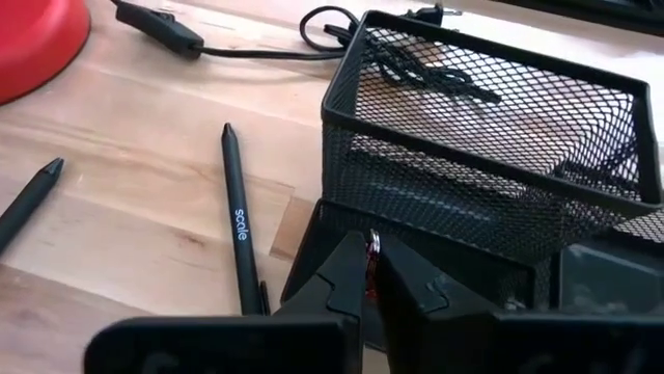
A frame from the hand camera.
Work out how far the spot at (x=256, y=154) is from the camera's viewpoint. Measure in cm. 21.8 centimetres
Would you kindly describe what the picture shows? The picture shows a dark gripper reaching toward a black mesh organizer on a light wooden surface, with dark pens, a black cord and part of a red object nearby.
How far is the spot at (x=102, y=180) from me, looking through this camera? Measure in cm. 20.3 centimetres
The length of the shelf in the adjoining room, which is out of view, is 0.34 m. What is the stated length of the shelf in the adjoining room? 0.34 m
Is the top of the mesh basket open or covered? Open at the top.
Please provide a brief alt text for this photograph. A robotic gripper is positioned over a wooden surface holding pens and a black mesh organizer.
